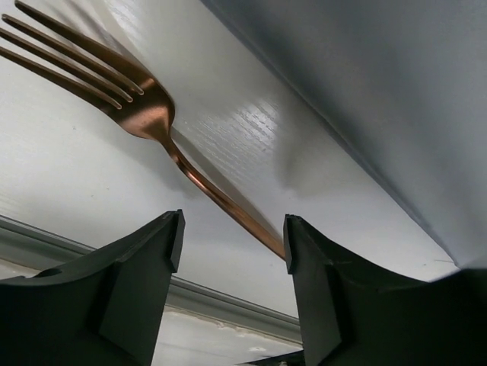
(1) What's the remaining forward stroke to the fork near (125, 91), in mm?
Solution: 16
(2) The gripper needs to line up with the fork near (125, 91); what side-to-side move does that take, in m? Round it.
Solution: left 0.04
